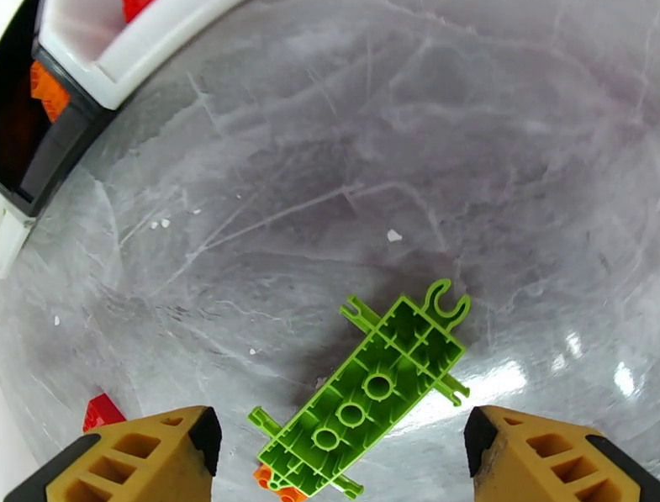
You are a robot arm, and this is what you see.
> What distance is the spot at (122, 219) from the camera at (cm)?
Approximately 18.7 centimeters.
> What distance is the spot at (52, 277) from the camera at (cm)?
Approximately 22.4 centimeters.
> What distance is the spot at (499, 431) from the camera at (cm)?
Approximately 6.9 centimeters.
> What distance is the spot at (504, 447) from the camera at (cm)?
Approximately 6.4 centimeters.
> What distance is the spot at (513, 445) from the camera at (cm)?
Approximately 6.2 centimeters.
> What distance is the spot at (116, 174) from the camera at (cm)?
Approximately 18.7 centimeters.
